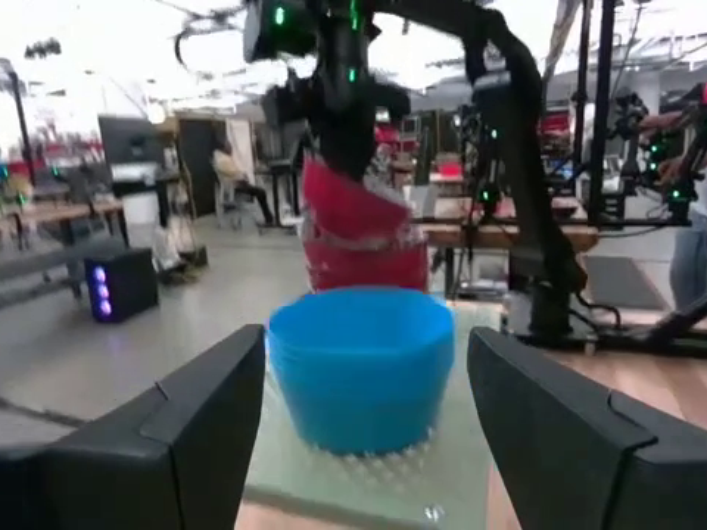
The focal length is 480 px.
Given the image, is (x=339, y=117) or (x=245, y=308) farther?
(x=245, y=308)

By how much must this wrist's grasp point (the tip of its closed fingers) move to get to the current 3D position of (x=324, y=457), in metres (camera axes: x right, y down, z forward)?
(-0.023, 0.100, 0.185)

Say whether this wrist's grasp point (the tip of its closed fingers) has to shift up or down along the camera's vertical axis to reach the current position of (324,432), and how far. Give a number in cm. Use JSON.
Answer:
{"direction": "down", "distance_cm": 8.0}

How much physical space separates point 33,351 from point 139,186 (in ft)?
6.803

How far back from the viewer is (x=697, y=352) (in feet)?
2.410

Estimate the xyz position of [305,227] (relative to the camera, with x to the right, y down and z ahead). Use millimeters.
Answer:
(-43, -33, 426)

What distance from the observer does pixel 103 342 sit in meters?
3.221

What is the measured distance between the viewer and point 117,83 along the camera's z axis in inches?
181.92

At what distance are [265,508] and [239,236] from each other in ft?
19.792

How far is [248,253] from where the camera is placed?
17.727ft

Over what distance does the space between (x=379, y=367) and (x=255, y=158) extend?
5.736 m

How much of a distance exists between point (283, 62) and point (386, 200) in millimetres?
198

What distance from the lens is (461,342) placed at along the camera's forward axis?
17.45 inches

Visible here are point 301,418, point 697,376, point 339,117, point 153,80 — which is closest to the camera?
point 301,418

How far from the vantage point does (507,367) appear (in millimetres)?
90

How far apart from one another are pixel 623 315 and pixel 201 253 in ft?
15.147

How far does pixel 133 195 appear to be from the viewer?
4.569 m

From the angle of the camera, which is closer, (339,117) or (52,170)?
(339,117)

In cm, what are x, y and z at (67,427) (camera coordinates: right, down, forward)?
(-138.2, 78.5, 221.2)

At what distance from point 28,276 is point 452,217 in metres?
3.135

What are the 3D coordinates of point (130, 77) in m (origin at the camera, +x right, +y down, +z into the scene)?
(-2.258, -1.898, 4.707)

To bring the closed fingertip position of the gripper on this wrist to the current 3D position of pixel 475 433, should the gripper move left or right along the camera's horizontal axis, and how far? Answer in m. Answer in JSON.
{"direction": "right", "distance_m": 0.074}

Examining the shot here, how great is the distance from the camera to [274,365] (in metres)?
0.287

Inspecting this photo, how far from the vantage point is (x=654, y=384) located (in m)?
0.662

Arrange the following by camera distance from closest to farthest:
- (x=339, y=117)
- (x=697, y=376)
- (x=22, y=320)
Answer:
(x=339, y=117), (x=697, y=376), (x=22, y=320)

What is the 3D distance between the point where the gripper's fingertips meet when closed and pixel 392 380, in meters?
0.161

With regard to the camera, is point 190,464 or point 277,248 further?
point 277,248
